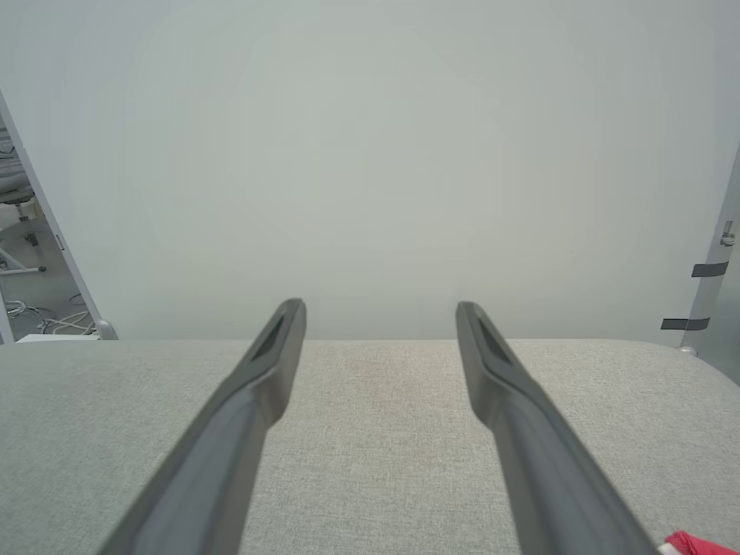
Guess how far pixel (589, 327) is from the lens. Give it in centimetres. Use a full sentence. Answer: The distance from the camera to pixel (589, 327) comes out to 62.8 centimeters.
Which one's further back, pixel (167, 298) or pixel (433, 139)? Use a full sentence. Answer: Of the two, pixel (167, 298) and pixel (433, 139), the farther is pixel (167, 298).
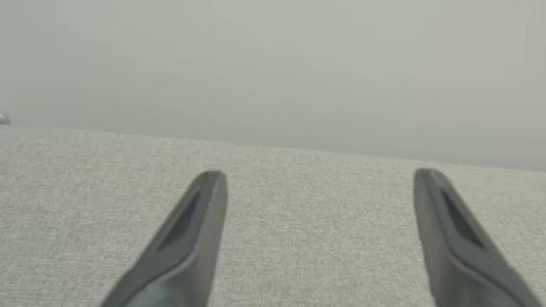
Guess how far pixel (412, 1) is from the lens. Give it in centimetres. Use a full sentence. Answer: The distance from the camera to pixel (412, 1) comes out to 64.3 centimeters.
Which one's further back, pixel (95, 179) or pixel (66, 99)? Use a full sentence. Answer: Of the two, pixel (95, 179) and pixel (66, 99), the farther is pixel (66, 99).
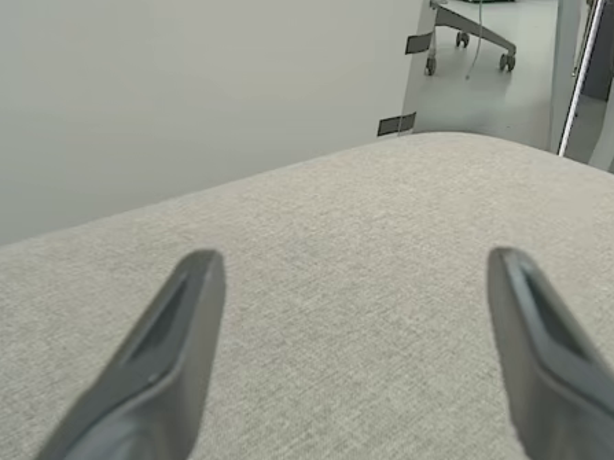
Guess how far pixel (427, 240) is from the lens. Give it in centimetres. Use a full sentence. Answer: The distance from the camera to pixel (427, 240) comes out to 34.5 centimeters.
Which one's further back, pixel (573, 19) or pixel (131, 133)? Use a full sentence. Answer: Of the two, pixel (573, 19) and pixel (131, 133), the farther is pixel (573, 19).
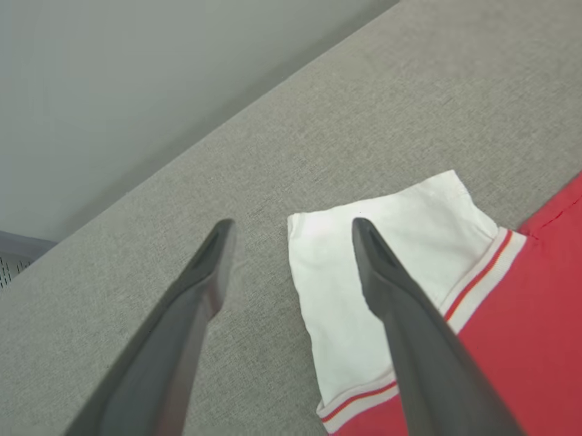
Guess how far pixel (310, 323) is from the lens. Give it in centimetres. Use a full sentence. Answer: The distance from the camera to pixel (310, 323) comes out to 19.7 centimeters.
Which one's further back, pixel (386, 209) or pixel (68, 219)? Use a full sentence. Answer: Of the two, pixel (386, 209) and pixel (68, 219), the farther is pixel (68, 219).
